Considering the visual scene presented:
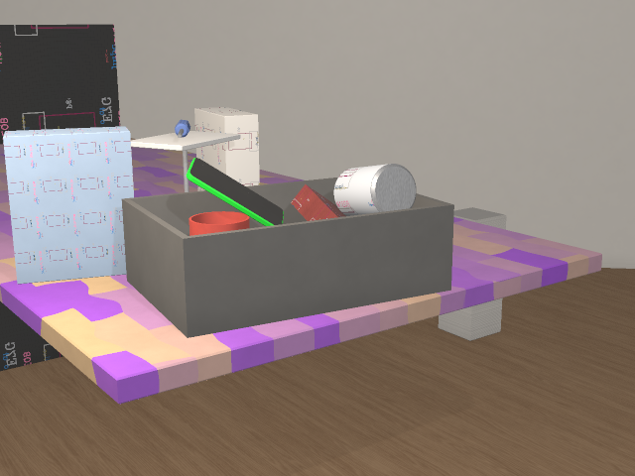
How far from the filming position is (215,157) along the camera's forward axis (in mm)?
1451

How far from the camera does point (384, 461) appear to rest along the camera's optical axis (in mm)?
2176

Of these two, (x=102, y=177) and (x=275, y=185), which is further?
(x=275, y=185)

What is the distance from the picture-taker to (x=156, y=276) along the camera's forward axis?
3.516ft

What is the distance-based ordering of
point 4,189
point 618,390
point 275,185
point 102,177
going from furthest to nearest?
point 618,390 → point 4,189 → point 275,185 → point 102,177

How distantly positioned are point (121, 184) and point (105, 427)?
134.8 cm

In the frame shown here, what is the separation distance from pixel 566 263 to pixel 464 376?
4.821 feet

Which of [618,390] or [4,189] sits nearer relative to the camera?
[4,189]

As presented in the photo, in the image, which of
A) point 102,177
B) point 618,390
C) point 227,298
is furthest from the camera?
point 618,390

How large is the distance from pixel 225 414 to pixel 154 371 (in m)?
1.595

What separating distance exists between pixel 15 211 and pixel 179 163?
3.550 ft

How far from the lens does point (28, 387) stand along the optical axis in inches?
103.83

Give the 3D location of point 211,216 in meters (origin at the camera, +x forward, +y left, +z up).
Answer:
(1.156, 0.145, 0.029)

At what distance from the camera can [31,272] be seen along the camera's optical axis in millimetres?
1197

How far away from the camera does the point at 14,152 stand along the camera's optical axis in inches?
45.39

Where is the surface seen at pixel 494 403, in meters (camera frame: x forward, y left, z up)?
(2.507, -0.527, -0.492)

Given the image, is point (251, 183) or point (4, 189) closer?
point (251, 183)

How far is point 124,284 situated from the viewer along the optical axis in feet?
3.917

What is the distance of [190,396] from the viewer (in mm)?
2567

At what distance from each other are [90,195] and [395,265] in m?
0.445

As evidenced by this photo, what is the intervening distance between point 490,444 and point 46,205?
1.495m

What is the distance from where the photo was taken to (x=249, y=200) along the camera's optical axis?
1.154 meters

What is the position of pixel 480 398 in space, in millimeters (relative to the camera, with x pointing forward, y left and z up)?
(2541, -492, -483)
